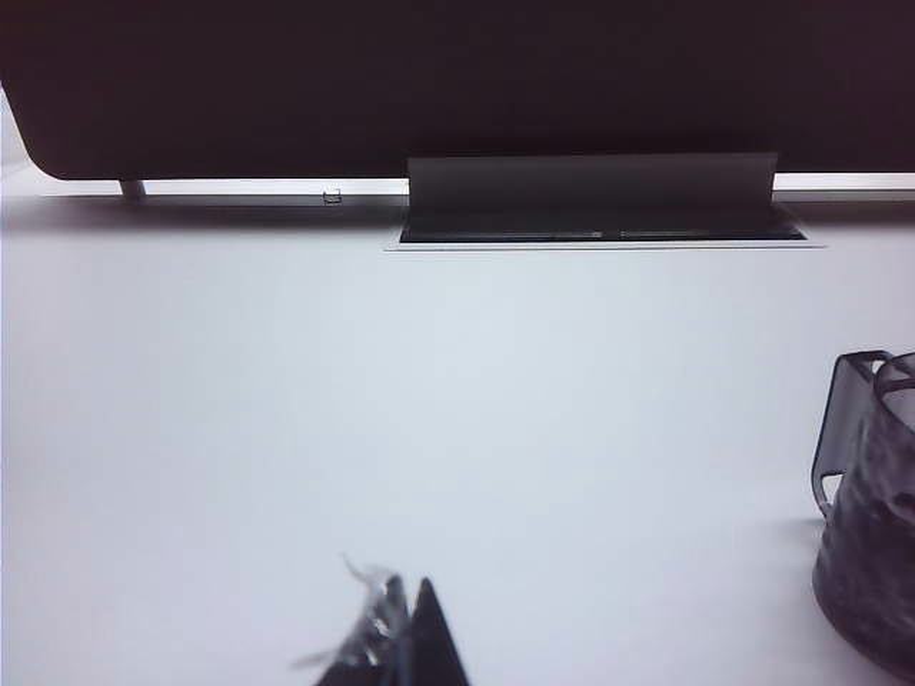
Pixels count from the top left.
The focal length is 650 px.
Along the approach direction, how far must the gripper still advance to reach the cup located at column 875, row 529?

About 10.3 centimeters

Lateral offset, tool tip to the cup located at column 875, row 529?

Right: 14.9 centimeters

